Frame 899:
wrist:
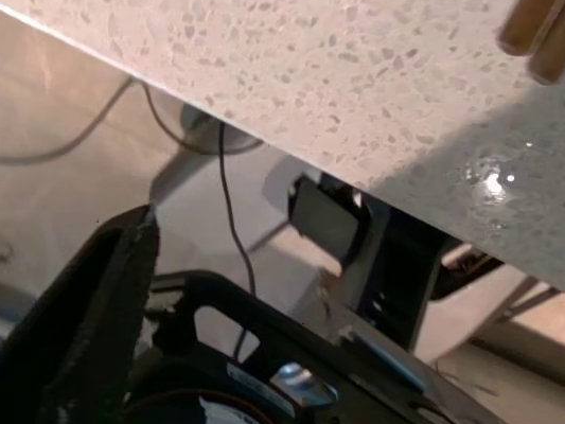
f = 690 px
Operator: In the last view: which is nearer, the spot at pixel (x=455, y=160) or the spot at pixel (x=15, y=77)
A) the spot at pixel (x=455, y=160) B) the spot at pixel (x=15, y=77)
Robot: A
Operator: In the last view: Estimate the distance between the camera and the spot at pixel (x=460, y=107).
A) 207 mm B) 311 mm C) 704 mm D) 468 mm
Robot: A
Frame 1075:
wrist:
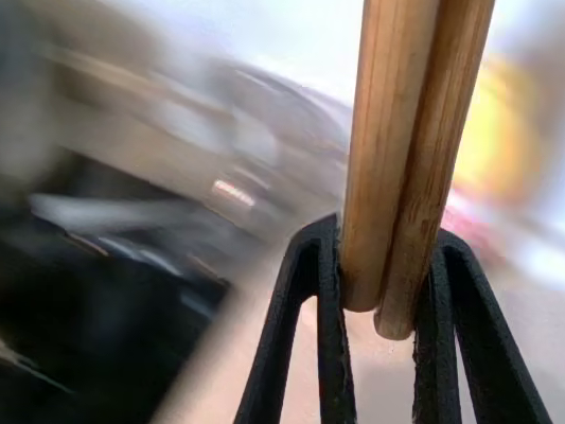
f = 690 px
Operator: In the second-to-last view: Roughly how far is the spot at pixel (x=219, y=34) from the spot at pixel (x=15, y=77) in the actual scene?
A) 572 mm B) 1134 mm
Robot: B
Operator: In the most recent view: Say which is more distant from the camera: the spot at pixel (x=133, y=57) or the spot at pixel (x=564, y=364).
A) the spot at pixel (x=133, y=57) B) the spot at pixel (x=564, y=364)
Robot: A
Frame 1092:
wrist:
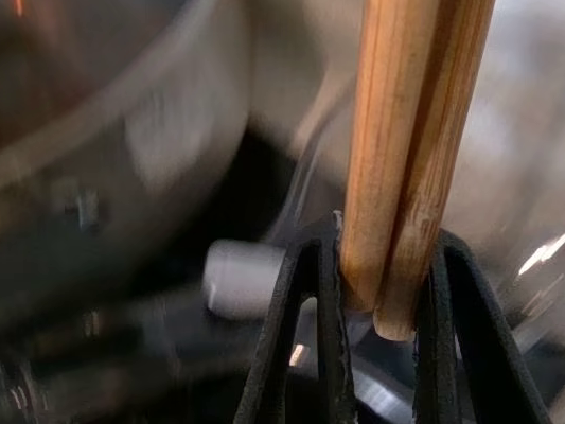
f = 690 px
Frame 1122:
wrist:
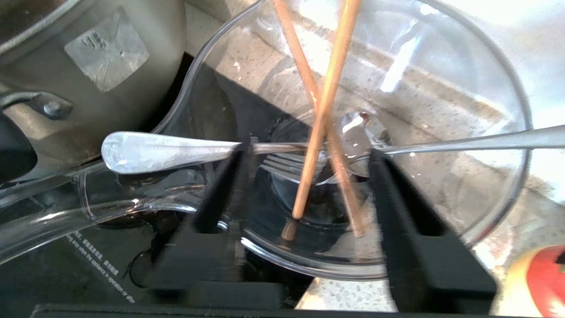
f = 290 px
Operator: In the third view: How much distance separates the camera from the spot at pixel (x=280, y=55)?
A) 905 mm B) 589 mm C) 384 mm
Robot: C
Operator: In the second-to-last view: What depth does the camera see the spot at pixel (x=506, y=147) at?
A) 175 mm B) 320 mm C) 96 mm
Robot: B
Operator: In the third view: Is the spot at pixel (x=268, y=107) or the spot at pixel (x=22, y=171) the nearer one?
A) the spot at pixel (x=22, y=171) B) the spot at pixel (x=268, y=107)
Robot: A
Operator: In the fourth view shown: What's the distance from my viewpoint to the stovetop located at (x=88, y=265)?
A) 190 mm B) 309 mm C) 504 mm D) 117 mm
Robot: A
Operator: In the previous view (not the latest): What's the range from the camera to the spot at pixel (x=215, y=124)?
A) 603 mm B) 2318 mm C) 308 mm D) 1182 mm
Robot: C
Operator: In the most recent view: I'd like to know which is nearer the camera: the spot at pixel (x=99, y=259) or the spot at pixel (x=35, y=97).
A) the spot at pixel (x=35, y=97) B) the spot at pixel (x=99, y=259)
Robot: A
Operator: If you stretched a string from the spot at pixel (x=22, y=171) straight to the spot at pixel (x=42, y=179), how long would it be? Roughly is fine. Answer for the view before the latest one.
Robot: 12 mm
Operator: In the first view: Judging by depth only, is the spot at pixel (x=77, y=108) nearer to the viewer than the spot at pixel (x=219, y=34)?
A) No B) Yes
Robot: A
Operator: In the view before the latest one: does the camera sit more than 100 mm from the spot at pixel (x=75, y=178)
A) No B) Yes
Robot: B
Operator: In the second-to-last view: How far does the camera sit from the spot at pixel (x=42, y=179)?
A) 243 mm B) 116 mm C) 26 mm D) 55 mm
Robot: A
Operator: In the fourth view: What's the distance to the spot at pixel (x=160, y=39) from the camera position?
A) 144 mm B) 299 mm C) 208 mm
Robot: C
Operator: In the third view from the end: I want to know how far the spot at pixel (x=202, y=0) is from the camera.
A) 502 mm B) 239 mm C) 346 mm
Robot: A
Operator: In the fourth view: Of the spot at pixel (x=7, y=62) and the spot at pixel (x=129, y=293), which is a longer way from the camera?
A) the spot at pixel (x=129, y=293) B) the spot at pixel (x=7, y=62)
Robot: A
